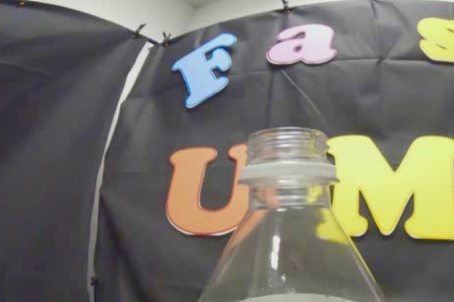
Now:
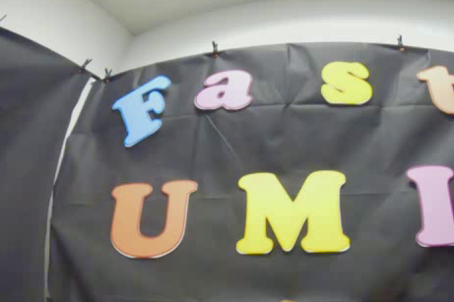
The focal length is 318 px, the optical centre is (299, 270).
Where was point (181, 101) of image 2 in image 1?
[251, 57]
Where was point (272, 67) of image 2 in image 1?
[356, 21]
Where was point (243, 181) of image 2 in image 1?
[331, 144]
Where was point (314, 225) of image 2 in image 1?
[422, 203]
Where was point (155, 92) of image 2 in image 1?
[219, 50]
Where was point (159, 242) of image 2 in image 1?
[222, 216]
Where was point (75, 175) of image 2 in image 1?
[129, 140]
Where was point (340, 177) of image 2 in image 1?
[453, 145]
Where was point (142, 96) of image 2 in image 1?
[205, 55]
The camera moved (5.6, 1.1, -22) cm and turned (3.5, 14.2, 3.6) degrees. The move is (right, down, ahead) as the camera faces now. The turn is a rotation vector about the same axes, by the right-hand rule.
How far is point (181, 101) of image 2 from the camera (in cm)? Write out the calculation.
Match in image 1: (251, 57)
Lens distortion: too large to triangulate
Depth by eye ~ 101.1 cm
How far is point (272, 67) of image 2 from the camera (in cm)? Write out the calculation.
Match in image 1: (356, 21)
Lens distortion: too large to triangulate
Depth by eye ~ 100.5 cm
